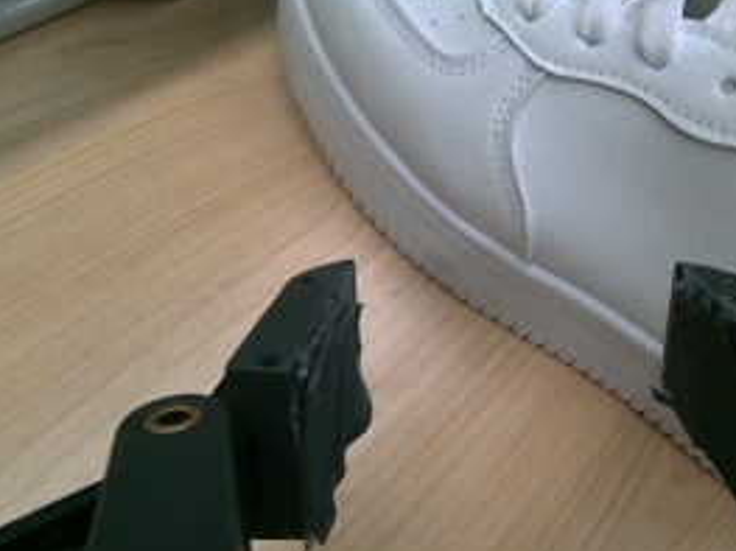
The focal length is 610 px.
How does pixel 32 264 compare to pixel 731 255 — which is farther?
pixel 32 264

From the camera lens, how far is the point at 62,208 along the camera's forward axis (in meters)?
0.18

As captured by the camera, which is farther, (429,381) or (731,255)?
(429,381)

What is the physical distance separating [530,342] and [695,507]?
0.214ft

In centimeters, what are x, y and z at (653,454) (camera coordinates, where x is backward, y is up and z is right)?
(-16.3, -5.1, 8.2)

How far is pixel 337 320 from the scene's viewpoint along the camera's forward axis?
90 millimetres

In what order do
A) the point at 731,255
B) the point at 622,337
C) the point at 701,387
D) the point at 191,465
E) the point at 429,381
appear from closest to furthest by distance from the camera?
the point at 191,465 < the point at 701,387 < the point at 731,255 < the point at 622,337 < the point at 429,381

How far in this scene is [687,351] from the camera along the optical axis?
8.9 cm

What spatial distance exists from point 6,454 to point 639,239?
0.509ft

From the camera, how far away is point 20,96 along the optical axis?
0.652 feet

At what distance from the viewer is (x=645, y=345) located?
143 millimetres

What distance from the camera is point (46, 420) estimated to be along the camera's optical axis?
6.16 inches

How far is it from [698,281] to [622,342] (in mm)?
65

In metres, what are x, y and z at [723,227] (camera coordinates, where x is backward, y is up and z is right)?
(-0.119, 0.010, 0.074)

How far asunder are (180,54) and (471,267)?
12.2cm

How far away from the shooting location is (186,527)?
0.06 m

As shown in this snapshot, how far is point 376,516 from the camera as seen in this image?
15.1cm

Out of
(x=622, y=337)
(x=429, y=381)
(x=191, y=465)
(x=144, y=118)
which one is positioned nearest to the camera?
(x=191, y=465)

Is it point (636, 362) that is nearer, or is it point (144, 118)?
point (636, 362)

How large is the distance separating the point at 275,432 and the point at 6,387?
0.11 m

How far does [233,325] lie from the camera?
17.1 cm

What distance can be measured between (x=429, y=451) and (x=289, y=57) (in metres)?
0.13

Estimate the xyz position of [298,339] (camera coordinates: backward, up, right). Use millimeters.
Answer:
(-80, -8, -9)
